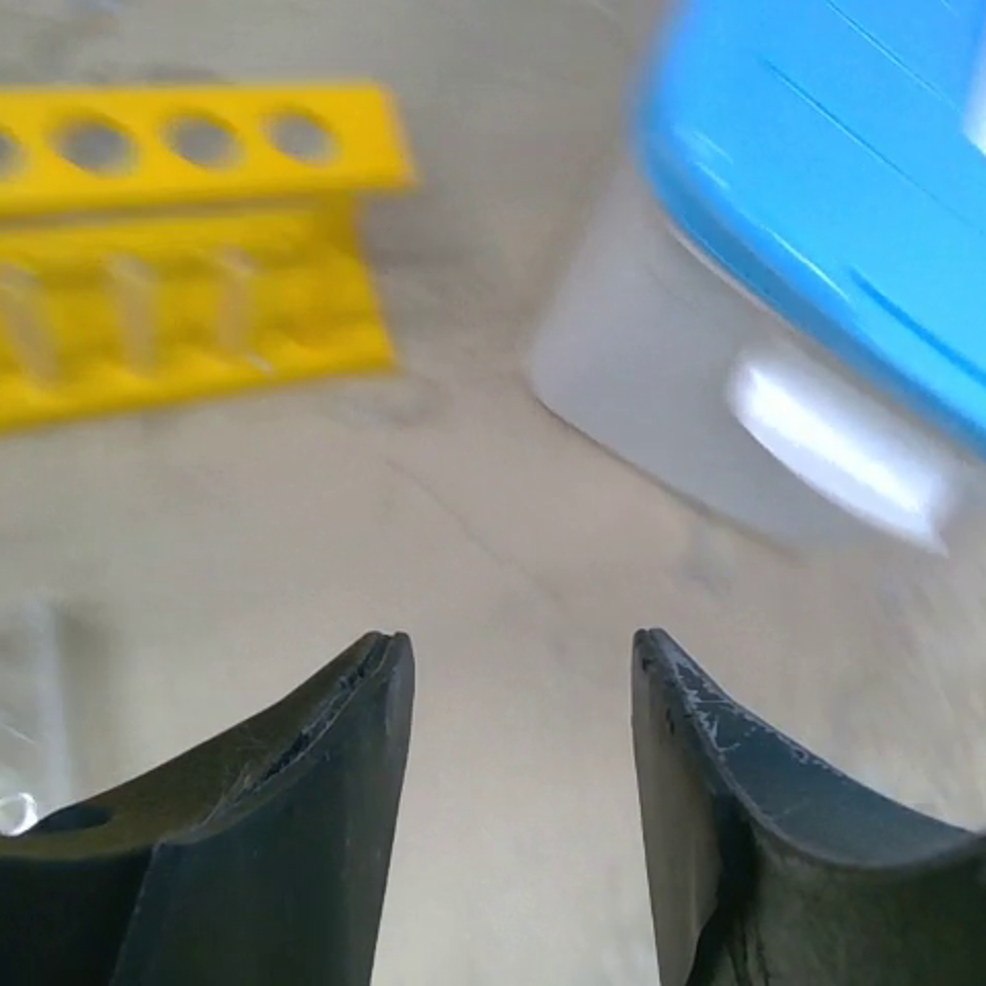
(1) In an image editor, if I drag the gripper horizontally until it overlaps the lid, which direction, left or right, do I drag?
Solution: right
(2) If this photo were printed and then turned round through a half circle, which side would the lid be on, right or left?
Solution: left
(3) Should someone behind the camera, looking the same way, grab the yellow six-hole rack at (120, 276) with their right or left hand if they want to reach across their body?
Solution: right
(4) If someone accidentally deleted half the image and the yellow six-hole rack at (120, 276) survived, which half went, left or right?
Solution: right
